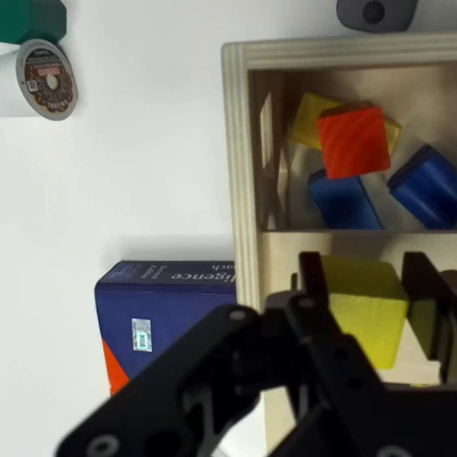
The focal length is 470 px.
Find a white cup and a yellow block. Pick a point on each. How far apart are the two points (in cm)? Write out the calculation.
White cup: at (2, 82), depth ~ 28.3 cm
Yellow block: at (366, 317), depth ~ 15.2 cm
Gap in the image plane ~ 22.8 cm
Depth gap = 28.3 - 15.2 = 13.1 cm
Straight-line distance = sqrt(gap in the image plane**2 + depth gap**2) = sqrt(22.8**2 + 13.1**2) = 26.3 cm
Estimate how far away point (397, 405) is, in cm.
8.1
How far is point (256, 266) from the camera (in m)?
0.202
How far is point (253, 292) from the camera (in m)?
0.206
